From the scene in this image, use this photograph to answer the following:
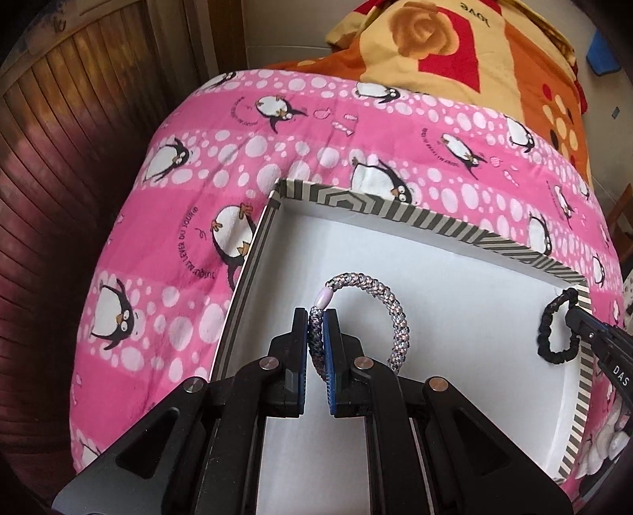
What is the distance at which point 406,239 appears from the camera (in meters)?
0.17

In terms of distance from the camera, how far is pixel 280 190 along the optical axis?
14.9 cm

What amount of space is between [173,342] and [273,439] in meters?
0.09

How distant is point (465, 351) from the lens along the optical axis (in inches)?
5.49

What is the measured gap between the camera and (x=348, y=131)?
0.20m

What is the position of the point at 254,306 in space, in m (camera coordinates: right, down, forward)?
(-0.035, 0.028, 0.141)

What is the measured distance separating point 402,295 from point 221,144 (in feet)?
0.61

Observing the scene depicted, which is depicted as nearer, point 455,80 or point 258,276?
point 258,276

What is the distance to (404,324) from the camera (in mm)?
115

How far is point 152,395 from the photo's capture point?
113mm

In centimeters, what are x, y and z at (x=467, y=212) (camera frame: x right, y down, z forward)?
(13.2, -4.0, 17.7)

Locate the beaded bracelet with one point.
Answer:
(386,307)

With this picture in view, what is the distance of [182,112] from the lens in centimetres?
20.2

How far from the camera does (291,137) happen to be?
7.47 inches

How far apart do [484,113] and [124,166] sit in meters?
0.51

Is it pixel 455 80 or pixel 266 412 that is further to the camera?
pixel 455 80

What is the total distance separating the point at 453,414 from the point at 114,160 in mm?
437

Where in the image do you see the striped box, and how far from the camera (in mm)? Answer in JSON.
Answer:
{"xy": [396, 208], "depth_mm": 146}

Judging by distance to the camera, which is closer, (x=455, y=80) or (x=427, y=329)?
(x=427, y=329)
